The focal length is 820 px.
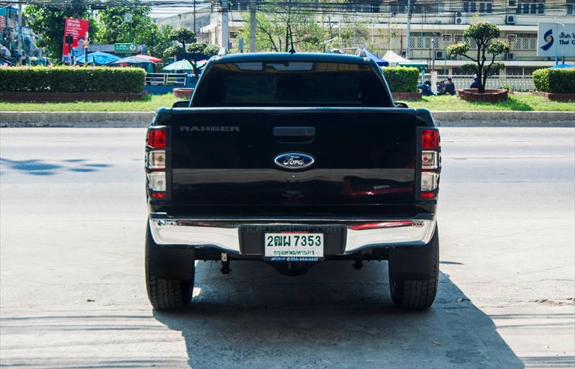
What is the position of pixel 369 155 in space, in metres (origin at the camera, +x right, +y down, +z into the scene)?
(0.48, -0.17, 4.87)

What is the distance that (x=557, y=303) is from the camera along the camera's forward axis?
6.04m

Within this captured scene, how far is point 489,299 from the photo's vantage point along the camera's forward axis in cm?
616

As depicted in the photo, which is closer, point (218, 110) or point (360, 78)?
point (218, 110)

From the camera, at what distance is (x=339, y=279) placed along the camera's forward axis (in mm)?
6754

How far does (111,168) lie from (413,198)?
31.1ft

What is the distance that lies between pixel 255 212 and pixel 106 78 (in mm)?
23706

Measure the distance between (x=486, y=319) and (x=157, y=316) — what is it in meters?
2.26

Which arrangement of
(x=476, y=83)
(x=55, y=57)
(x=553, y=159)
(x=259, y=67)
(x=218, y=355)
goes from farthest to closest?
(x=55, y=57) → (x=476, y=83) → (x=553, y=159) → (x=259, y=67) → (x=218, y=355)

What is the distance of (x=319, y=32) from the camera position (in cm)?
5272

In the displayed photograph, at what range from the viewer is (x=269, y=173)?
4840 mm

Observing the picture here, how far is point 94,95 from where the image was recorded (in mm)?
27344

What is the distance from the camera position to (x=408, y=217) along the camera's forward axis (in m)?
4.86

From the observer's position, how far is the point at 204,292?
6.35 metres

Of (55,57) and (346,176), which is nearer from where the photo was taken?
(346,176)

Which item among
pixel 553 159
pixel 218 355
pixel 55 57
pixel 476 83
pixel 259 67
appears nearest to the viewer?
pixel 218 355

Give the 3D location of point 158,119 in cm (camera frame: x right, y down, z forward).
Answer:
(-76, -38, 484)

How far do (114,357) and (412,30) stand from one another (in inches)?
2963

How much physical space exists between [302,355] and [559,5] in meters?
81.6

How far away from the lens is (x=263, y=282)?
6.64 meters

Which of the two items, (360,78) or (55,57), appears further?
(55,57)

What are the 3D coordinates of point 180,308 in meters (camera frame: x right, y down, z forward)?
(-0.75, 0.87, 5.73)

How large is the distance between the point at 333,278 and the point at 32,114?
1843 cm
